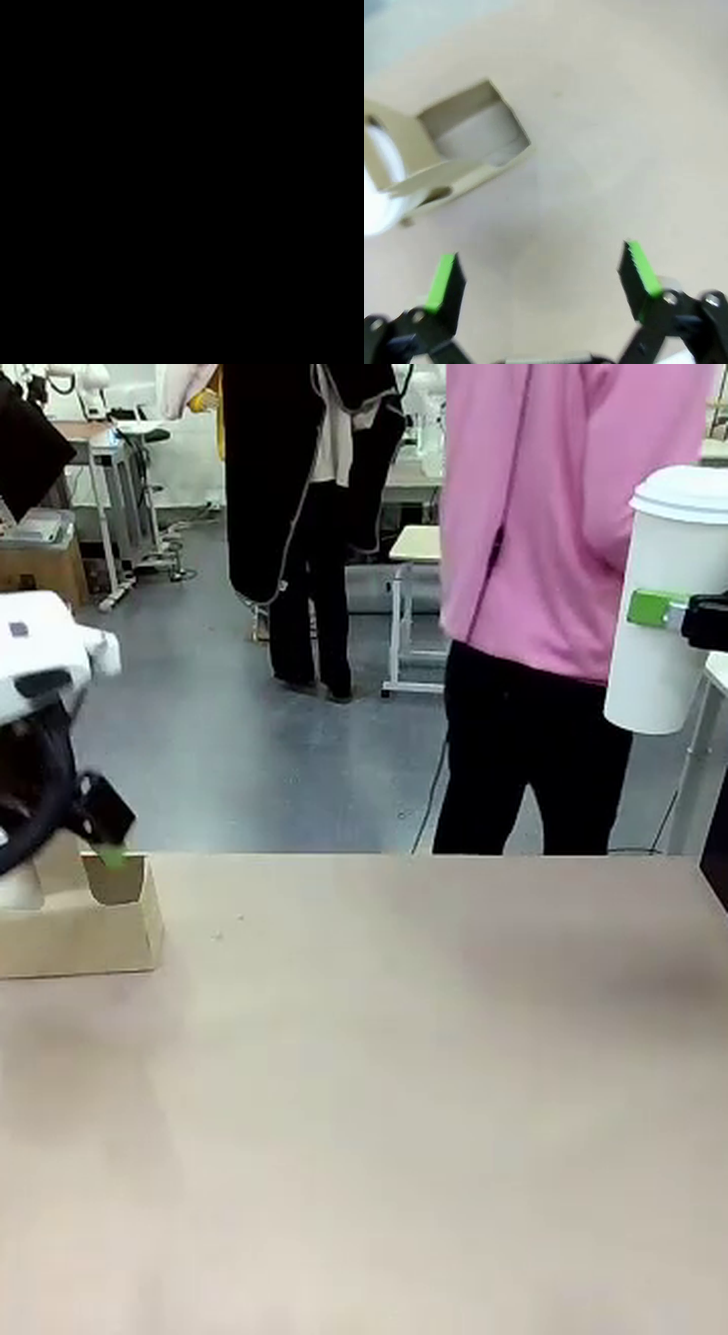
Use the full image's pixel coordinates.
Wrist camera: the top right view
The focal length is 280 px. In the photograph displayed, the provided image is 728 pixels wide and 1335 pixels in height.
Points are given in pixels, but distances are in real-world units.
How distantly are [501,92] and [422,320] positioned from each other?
0.324 meters

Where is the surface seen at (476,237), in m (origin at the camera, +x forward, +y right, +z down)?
(0.357, -0.094, 0.074)

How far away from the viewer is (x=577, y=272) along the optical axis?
354 millimetres

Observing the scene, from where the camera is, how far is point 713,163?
1.150ft

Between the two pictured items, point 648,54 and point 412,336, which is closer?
point 412,336

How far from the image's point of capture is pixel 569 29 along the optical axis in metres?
0.357

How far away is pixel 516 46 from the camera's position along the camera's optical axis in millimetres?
359

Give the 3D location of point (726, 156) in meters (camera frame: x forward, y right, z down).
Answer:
(0.350, 0.272, -0.039)

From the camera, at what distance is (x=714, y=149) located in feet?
1.150

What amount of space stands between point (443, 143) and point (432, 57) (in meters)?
0.139

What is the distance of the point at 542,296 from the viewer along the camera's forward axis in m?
0.354

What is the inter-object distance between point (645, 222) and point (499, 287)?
21.8 centimetres

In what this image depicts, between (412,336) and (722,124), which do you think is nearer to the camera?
(412,336)

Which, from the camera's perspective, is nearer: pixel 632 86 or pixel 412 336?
pixel 412 336

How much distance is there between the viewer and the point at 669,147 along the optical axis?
1.155ft

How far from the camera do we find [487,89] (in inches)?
11.69

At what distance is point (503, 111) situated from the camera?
35.8 centimetres

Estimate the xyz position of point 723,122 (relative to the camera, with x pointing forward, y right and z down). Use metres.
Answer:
(0.350, 0.270, -0.090)

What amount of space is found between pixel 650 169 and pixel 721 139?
0.132 meters

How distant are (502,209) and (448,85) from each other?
19.3 cm

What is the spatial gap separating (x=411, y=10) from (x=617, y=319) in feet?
5.568
